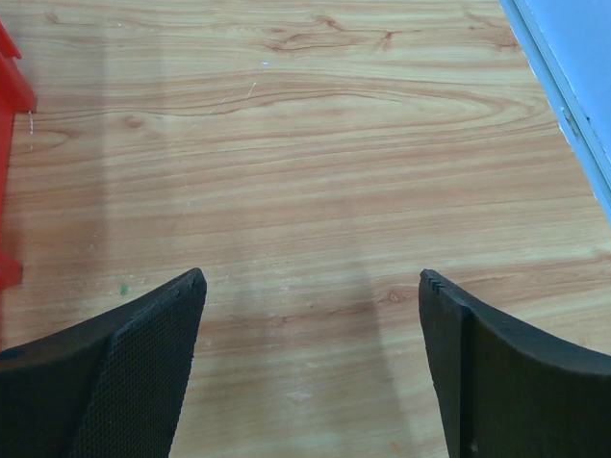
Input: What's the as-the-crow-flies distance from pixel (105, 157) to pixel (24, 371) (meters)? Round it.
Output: 0.17 meters
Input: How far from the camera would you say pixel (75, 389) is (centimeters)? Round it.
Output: 7 centimeters
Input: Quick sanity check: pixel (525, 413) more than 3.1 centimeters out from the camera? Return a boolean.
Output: true
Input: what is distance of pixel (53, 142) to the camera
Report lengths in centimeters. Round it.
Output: 21 centimeters
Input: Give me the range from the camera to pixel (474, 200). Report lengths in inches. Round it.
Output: 9 inches
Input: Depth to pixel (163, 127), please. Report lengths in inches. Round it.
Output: 9 inches
